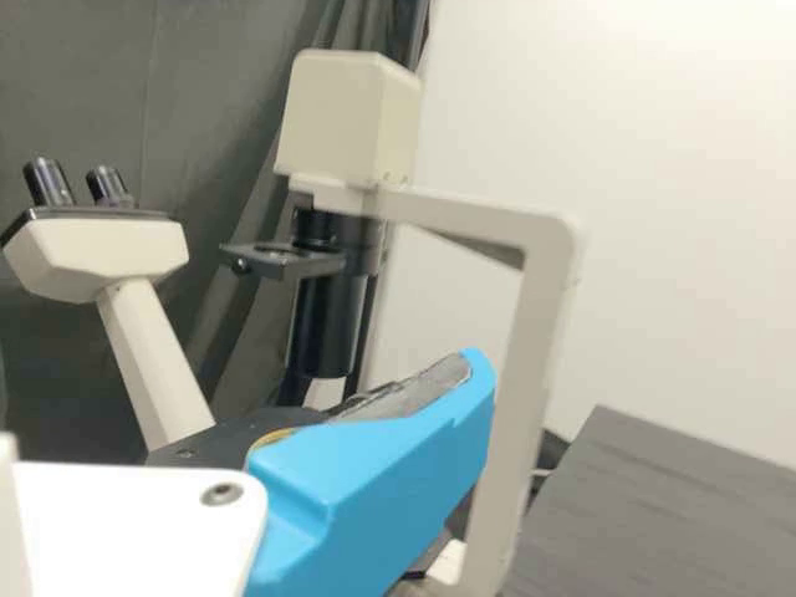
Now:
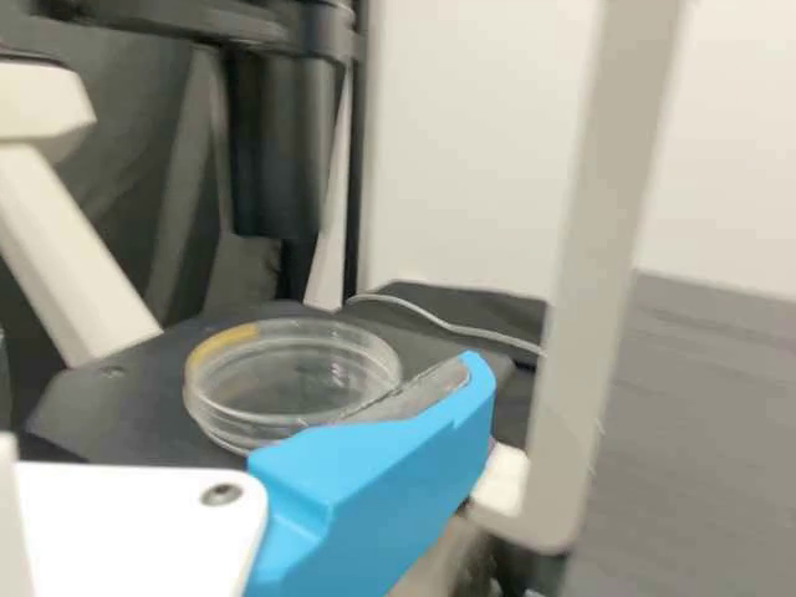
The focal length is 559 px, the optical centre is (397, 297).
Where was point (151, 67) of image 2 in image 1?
[218, 195]
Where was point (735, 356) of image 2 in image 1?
[664, 496]
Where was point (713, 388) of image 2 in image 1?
[635, 521]
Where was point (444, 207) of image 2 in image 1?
[445, 326]
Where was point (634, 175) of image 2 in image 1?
[536, 381]
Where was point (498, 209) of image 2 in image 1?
[491, 335]
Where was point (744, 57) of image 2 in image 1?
[705, 238]
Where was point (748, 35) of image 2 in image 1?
[709, 221]
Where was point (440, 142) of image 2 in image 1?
[447, 271]
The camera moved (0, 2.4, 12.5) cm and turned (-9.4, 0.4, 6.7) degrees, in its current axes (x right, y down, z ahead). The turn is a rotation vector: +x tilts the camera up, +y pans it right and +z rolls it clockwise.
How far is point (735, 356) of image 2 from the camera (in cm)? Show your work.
In image 1: (664, 496)
Lens distortion: small
Corrected for the turn = (664, 496) rotated by (9.4, -0.4, -6.7) degrees = (664, 367)
Shift in x = 664 - 735 = -71 px
Pixels from centre = 664 - 397 = 267 px
Depth = (focal length * move right - pixels from centre * move ahead) / shift = (559 * 0 - 267 * 12.5) / (-71) = (0 - 3337.5) / (-71) = -3337.5 / (-71) = 47.0 cm
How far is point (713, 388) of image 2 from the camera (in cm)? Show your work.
In image 1: (635, 521)
Lens distortion: small
Corrected for the turn = (635, 521) rotated by (9.4, -0.4, -6.7) degrees = (638, 393)
Shift in x = 638 - 713 = -75 px
Pixels from centre = 638 - 397 = 241 px
Depth = (focal length * move right - pixels from centre * move ahead) / shift = (559 * 0 - 241 * 12.5) / (-75) = (0 - 3012.5) / (-75) = -3012.5 / (-75) = 40.2 cm
